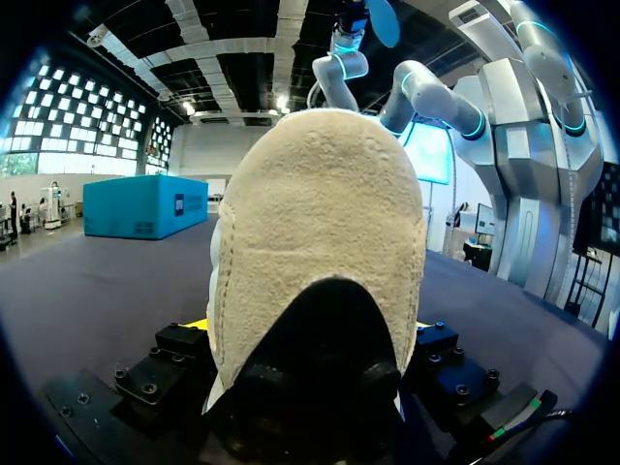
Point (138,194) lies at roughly thirty-two centimetres from the camera.
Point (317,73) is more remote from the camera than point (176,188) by eight centimetres.
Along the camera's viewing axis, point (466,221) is two hundred twenty-two centimetres out.
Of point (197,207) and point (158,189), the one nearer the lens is point (158,189).
